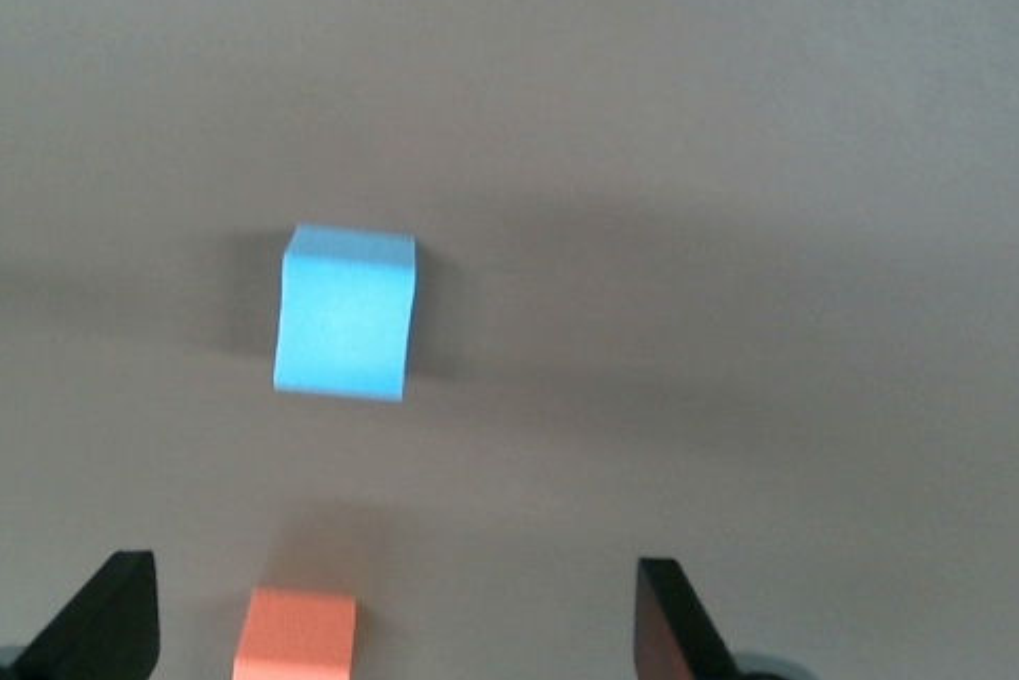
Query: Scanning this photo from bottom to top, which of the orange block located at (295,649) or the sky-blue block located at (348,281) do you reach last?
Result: the sky-blue block
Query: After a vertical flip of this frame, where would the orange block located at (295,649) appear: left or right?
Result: left
